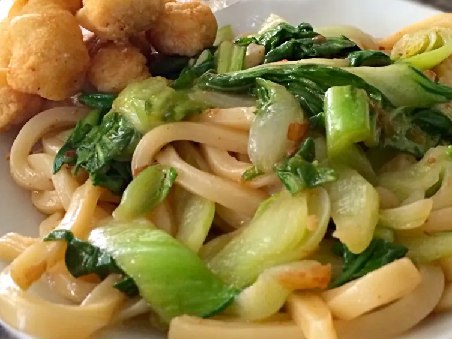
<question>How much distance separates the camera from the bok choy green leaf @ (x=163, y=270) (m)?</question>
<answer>0.243 meters</answer>
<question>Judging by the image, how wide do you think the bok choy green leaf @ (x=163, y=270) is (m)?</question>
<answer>0.018 meters</answer>
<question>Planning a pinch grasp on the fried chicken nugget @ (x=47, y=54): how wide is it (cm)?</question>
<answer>2.8 centimeters</answer>
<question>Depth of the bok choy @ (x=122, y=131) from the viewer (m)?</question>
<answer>0.282 meters</answer>
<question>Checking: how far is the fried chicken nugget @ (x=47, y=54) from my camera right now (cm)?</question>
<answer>28.3 centimeters</answer>
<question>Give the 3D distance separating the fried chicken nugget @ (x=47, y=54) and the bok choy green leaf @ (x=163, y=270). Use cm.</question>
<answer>8.4 centimeters</answer>
